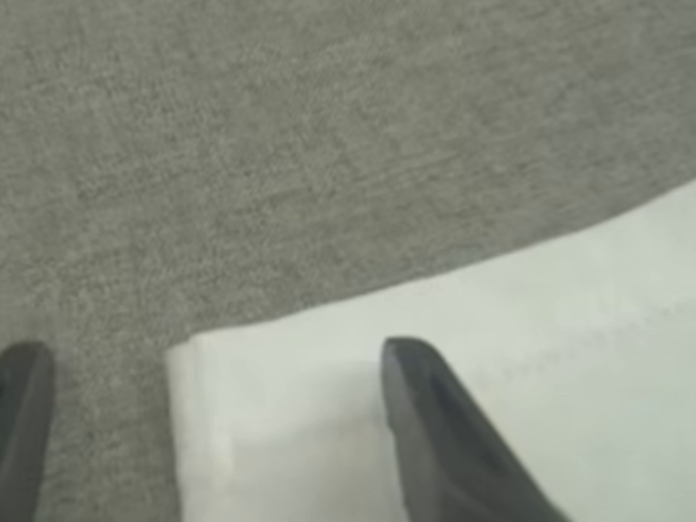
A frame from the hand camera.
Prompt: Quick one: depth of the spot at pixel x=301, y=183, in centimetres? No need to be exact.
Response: 14 cm

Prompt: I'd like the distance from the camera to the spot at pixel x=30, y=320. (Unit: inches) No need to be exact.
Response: 5 in

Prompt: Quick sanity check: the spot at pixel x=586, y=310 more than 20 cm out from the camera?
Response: No

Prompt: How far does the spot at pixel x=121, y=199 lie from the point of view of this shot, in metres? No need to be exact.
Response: 0.13 m

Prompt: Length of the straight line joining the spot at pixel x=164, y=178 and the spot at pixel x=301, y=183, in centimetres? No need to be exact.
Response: 2 cm

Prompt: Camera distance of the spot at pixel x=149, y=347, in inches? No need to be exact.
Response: 5 in

